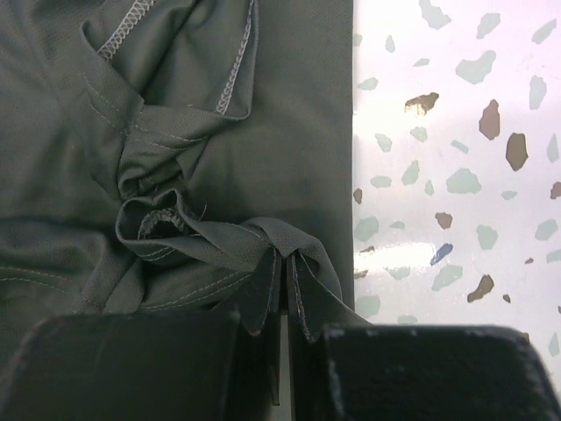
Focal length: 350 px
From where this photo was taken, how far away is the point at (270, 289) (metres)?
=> roughly 0.097 m
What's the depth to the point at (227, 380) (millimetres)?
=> roughly 32 mm
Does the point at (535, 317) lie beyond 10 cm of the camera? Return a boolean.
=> true
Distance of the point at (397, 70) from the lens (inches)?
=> roughly 7.2 in
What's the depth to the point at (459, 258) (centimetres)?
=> roughly 20.0 cm
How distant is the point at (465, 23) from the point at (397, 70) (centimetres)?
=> roughly 4.3 cm
